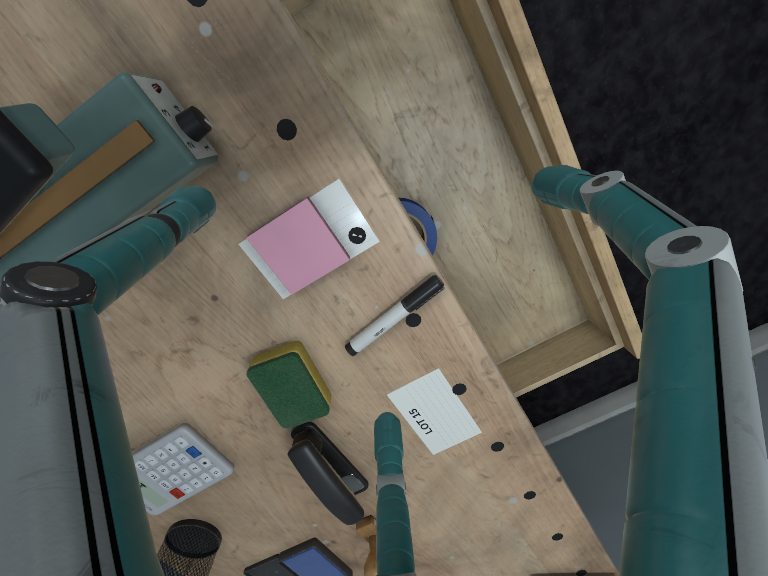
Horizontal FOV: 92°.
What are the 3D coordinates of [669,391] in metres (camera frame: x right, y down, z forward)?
(0.043, 0.015, 0.056)

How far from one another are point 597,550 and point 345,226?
0.691 meters

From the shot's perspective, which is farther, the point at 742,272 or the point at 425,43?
the point at 742,272

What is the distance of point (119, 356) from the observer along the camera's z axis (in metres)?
0.443

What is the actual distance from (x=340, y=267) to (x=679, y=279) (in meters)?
0.352

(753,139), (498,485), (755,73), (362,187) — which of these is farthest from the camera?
(753,139)

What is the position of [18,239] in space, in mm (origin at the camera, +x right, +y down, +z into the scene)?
(-309, -41, 316)

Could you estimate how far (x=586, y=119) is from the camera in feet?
3.843

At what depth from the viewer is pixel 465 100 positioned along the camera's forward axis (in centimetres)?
48.7

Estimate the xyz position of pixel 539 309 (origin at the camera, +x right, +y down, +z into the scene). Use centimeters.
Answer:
(25.7, 3.6, 61.9)

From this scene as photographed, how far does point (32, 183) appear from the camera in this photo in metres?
0.181

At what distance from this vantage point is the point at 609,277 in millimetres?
483

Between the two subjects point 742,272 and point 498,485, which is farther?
point 742,272

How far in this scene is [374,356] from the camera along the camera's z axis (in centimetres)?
45.6

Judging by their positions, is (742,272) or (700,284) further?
(742,272)

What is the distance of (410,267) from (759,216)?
1601 millimetres

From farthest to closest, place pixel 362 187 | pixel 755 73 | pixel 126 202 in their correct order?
pixel 755 73
pixel 362 187
pixel 126 202

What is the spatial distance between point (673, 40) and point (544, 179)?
4.588ft

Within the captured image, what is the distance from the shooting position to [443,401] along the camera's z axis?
488 mm

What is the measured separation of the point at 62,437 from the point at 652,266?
10.8cm

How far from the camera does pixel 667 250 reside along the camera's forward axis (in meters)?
0.080

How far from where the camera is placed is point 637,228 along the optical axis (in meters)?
0.092

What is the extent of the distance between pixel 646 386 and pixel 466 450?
51.7 centimetres
